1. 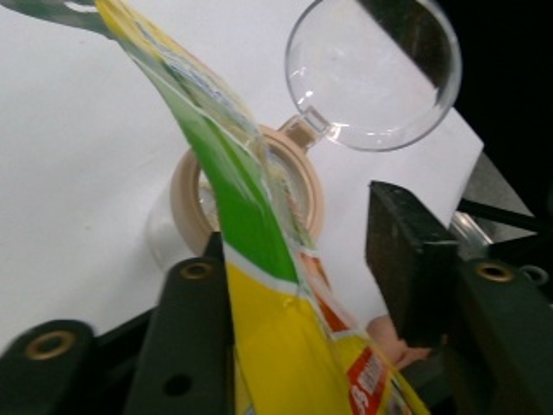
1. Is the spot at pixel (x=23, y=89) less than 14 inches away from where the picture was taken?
yes
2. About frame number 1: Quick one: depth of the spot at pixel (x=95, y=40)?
It's 10.7 inches away.
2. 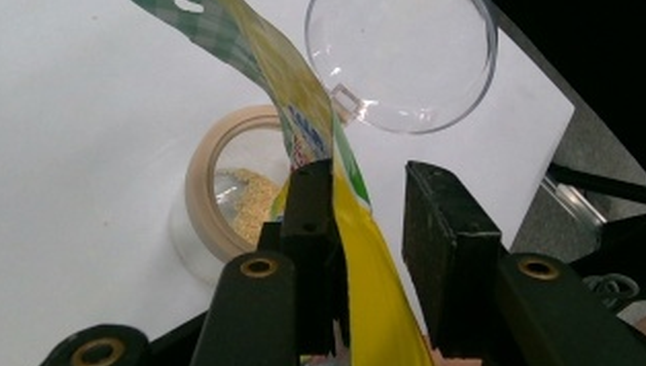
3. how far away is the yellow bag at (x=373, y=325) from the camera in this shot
Somewhere near 2.9 inches.
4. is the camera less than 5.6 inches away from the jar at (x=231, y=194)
no
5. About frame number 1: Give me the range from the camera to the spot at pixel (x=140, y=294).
It's roughly 9.3 inches from the lens.
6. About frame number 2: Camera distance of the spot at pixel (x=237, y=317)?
The camera is 2.5 inches from the spot at pixel (x=237, y=317).
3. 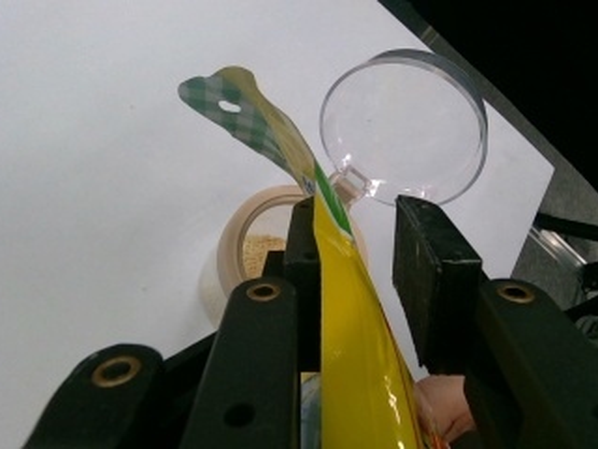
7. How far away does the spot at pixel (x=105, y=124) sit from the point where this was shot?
I'd say 11.5 inches.
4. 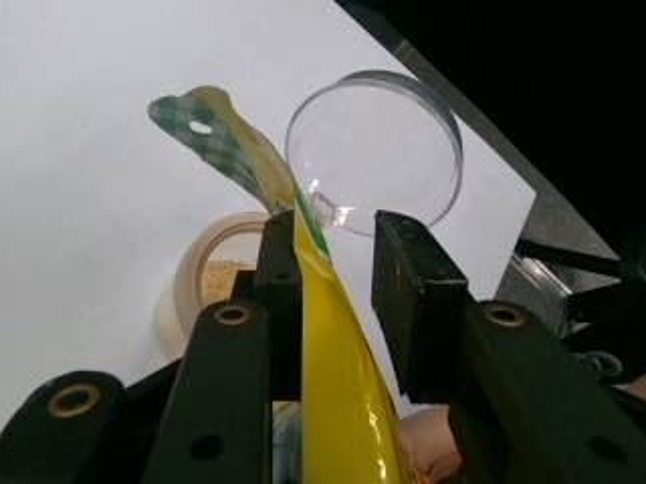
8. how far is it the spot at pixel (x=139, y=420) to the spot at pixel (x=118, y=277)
8.8 inches or so.
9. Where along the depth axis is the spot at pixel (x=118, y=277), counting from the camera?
I'd say 10.5 inches.
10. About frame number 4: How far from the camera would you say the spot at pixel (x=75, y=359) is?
Looks like 9.5 inches.
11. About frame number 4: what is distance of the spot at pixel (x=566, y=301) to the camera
That's 57.2 inches.
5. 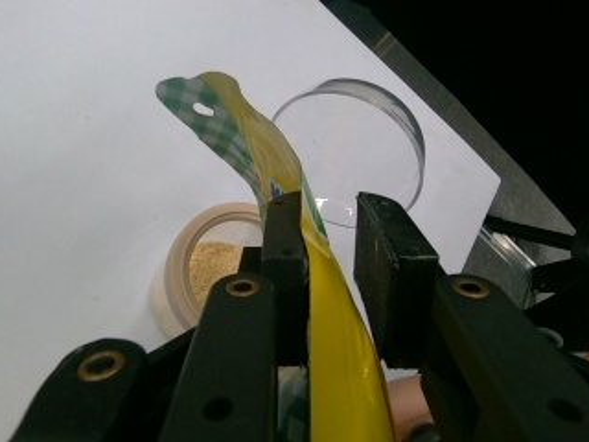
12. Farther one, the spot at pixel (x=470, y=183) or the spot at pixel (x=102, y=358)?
the spot at pixel (x=470, y=183)
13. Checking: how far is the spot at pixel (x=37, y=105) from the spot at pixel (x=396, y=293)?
About 12.0 inches apart.
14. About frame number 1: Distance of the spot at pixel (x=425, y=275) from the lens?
It's roughly 3.1 inches from the lens.
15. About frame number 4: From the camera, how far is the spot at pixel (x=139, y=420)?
The spot at pixel (x=139, y=420) sits about 2.6 inches away.
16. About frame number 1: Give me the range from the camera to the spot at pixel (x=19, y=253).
Roughly 8.4 inches.
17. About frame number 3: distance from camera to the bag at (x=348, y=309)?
Its depth is about 3.0 inches.
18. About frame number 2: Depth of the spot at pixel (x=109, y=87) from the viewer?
Close to 10.9 inches.
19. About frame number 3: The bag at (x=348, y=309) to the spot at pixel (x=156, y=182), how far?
About 9.7 inches.
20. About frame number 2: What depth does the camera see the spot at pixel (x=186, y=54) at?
Approximately 12.0 inches.
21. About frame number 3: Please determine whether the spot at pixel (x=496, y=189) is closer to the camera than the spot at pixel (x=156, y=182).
no
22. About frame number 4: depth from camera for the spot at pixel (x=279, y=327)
That's 3.2 inches.
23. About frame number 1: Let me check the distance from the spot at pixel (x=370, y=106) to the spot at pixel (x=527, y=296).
It comes to 5.5 inches.
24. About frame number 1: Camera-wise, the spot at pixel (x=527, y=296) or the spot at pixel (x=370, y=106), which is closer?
The spot at pixel (x=527, y=296) sits closer.
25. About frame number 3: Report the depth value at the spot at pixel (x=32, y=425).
The depth is 8.9 inches.
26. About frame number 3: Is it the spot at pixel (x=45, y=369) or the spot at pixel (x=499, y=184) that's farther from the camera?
The spot at pixel (x=499, y=184) sits farther back.
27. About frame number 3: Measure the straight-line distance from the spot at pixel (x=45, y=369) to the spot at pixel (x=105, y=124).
It comes to 6.4 inches.
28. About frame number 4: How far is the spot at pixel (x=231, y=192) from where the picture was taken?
The depth is 12.7 inches.
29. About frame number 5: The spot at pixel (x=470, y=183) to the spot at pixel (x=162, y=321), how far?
I get 14.0 inches.
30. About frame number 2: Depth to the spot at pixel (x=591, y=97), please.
The depth is 50.3 inches.
